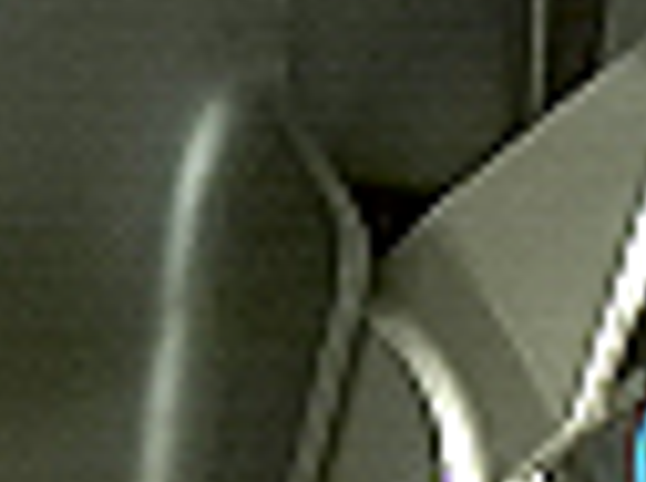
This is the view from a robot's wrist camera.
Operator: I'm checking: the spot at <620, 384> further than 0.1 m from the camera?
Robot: yes
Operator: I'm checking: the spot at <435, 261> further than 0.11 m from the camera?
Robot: yes
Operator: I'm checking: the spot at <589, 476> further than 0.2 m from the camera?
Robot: yes
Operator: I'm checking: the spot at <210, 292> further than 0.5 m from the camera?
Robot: no
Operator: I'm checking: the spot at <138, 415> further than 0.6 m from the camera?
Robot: no
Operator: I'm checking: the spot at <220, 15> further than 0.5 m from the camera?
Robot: no
